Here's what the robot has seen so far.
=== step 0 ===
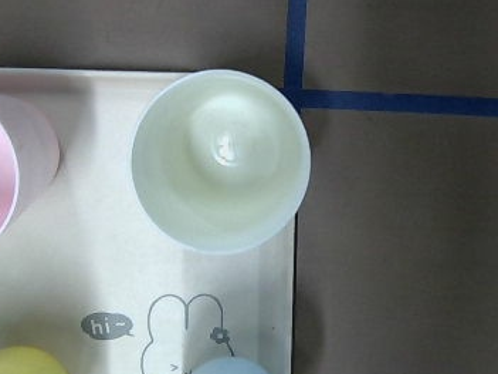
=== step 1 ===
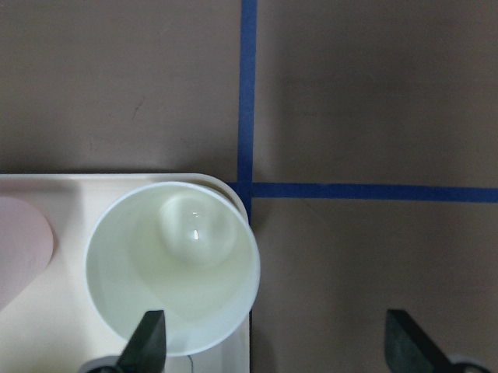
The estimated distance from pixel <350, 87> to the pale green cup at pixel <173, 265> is 157 millimeters.
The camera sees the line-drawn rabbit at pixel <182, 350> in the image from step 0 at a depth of 379 millimeters.
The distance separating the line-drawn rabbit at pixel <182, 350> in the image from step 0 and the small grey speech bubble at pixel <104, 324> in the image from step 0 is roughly 46 millimeters.
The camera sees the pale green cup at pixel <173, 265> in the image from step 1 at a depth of 225 millimeters.
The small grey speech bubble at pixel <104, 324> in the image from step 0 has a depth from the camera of 377 millimeters.
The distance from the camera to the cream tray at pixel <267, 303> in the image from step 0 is 372 millimeters.
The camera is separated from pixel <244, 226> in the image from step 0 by 309 millimeters.
